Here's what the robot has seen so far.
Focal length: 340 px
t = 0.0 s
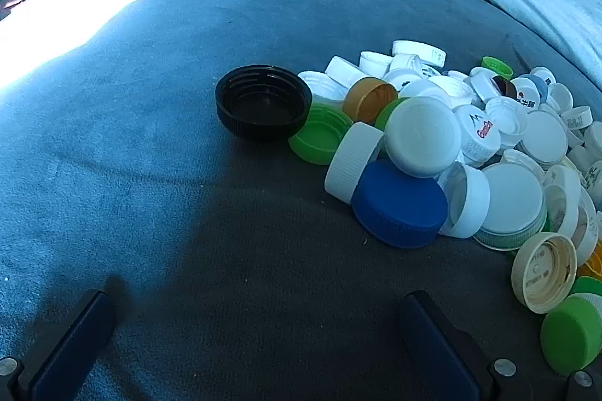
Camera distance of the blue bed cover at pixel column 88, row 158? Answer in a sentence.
I'd estimate 5.8 inches.

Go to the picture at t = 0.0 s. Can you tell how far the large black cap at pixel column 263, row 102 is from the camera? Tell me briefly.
Roughly 5.5 inches.

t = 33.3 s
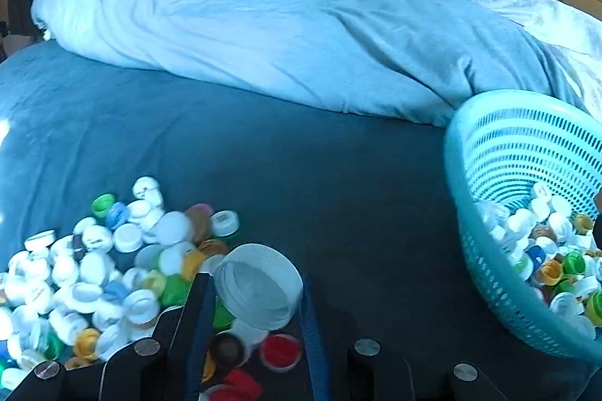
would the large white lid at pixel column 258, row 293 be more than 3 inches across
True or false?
false

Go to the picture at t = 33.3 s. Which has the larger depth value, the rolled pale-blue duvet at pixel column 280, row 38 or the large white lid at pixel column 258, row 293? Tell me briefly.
Probably the rolled pale-blue duvet.

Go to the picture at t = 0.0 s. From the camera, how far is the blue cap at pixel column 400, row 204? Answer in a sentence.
That's 4.6 inches.

